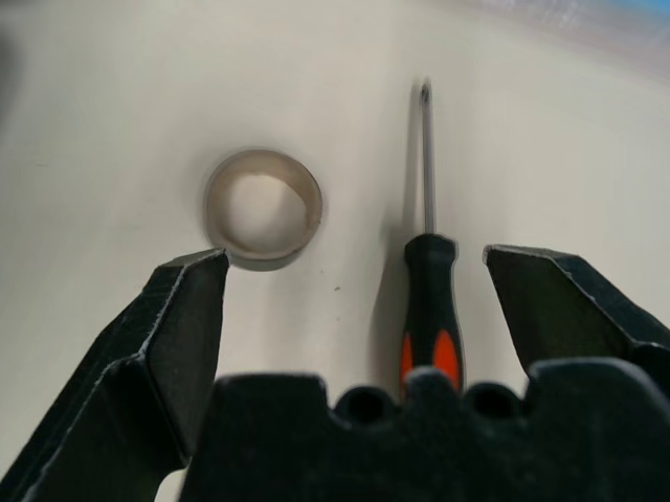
Between the point at column 135, row 211 and the point at column 370, row 182, the one that lies farther from the camera is the point at column 370, row 182.
Seen from the camera, the point at column 391, row 275 lies at a depth of 183 mm.
By my estimate, the point at column 527, row 331 is 86 mm from the camera.
